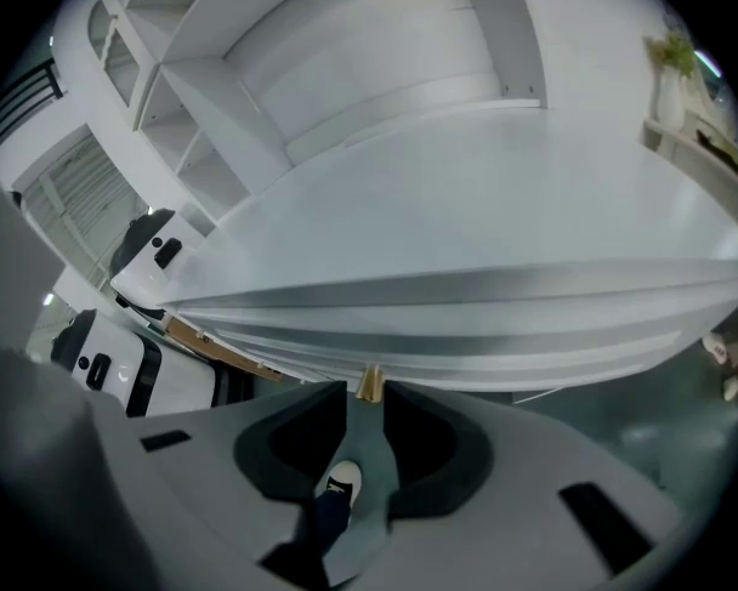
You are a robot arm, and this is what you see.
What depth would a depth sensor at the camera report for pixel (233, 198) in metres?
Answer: 0.577 m.
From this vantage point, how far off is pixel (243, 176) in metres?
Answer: 0.382 m.
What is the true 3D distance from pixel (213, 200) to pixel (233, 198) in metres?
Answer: 0.090 m.
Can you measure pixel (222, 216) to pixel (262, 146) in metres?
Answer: 0.307 m.
